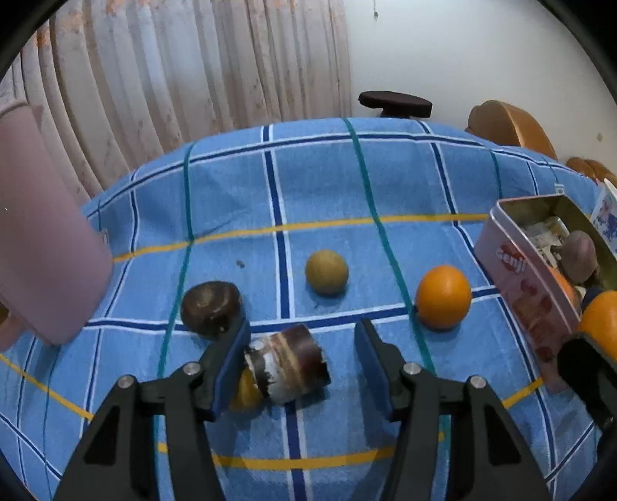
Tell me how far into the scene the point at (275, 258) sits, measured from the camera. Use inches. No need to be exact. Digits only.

7

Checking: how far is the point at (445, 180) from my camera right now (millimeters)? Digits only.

179

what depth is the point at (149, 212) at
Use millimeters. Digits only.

199

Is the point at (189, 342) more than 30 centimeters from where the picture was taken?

no

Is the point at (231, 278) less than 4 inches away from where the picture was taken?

no

